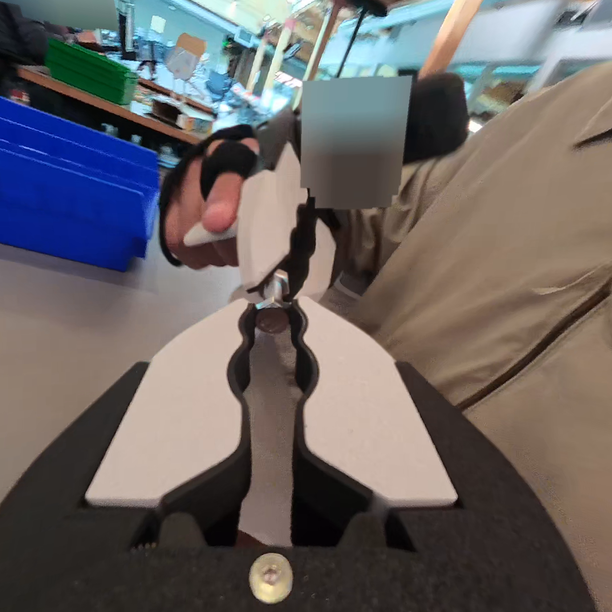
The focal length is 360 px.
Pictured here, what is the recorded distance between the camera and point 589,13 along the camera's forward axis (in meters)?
3.762

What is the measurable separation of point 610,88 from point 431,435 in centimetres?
40.0

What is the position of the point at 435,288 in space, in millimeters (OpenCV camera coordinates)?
(129, -15, 384)

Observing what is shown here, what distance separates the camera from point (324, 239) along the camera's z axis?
0.212m

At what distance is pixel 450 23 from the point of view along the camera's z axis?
3640mm

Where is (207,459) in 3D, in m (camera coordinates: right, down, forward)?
(-0.019, 0.030, 0.066)

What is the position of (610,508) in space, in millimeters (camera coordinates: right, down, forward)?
(170, 116, 212)

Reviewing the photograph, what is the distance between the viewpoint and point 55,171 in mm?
328

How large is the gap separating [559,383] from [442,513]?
10.02 inches

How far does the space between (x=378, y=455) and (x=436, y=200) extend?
0.405m

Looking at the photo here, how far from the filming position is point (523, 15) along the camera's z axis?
13.891ft

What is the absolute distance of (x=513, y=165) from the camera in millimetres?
368

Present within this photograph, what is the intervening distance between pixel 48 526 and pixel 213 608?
0.032 metres

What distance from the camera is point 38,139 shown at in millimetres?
475

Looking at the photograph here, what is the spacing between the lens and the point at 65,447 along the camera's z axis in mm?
66

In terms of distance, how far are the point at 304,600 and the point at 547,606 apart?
0.112ft

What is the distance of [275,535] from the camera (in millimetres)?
224

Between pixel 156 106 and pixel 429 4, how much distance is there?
4.561 meters
